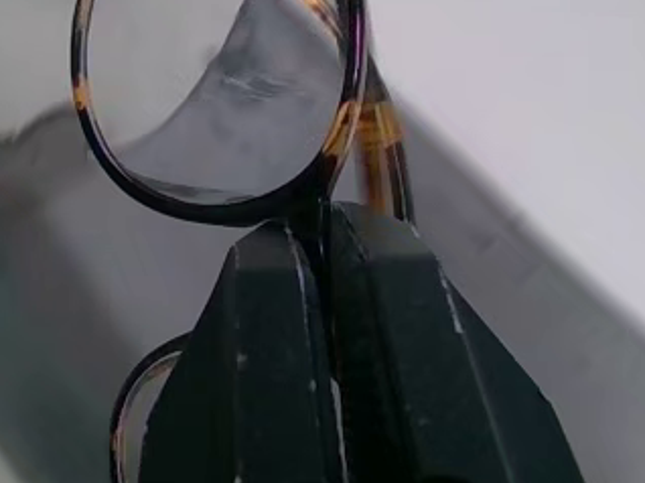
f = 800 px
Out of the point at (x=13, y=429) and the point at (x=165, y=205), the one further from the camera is the point at (x=13, y=429).
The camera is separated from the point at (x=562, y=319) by 20.2 cm.
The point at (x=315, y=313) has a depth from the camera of 7.3 cm.
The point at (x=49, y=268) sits 16.8 cm from the camera.
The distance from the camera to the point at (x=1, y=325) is 15.8 cm.
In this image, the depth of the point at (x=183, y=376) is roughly 6.9 cm.
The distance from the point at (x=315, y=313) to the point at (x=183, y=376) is 1.3 cm.
